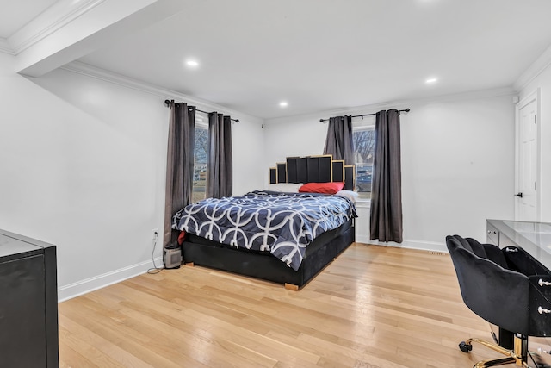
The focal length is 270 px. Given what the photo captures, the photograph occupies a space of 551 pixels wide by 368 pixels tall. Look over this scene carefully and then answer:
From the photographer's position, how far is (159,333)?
83.6 inches

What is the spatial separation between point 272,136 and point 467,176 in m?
3.55

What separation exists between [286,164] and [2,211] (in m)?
4.20

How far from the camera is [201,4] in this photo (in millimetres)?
1928

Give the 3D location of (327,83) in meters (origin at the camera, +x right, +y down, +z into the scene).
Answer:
(0.69, -1.33, 3.57)

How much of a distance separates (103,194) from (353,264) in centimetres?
327

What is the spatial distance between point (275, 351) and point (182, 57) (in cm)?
279

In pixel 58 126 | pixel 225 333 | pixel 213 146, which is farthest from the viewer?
pixel 213 146

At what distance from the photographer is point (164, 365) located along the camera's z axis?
5.74 ft

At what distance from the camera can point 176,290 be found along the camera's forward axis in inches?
116

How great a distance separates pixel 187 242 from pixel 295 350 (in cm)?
232

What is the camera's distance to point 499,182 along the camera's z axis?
12.8 ft

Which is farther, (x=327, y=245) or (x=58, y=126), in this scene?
(x=327, y=245)

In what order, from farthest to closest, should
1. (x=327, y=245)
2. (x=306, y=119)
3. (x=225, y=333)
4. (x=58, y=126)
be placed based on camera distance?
1. (x=306, y=119)
2. (x=327, y=245)
3. (x=58, y=126)
4. (x=225, y=333)

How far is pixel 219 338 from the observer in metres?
2.05

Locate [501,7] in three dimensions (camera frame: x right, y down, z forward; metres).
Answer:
(1.65, -1.29, 1.97)

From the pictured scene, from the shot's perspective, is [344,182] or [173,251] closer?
[173,251]

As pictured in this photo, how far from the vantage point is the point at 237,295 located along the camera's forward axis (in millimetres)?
2799

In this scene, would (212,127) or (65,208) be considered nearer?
(65,208)

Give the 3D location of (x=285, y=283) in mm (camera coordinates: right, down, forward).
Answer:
(110, 1099, 2992)

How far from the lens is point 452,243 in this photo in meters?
1.69

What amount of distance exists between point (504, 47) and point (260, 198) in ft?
11.1

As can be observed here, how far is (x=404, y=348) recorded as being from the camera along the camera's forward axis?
1.90 m
